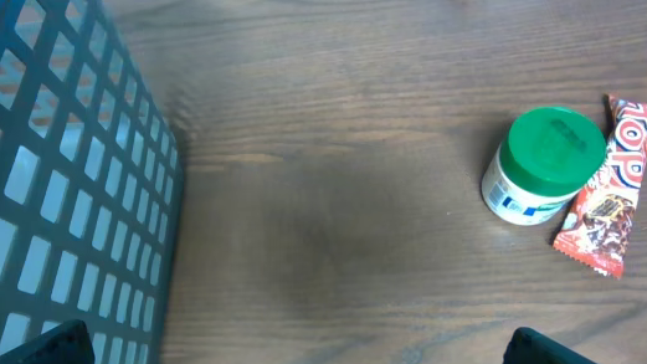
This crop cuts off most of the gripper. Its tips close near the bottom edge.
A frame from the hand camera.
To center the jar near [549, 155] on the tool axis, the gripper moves 6.9in to the right and 0.8in down.
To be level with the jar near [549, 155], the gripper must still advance 8.0in.
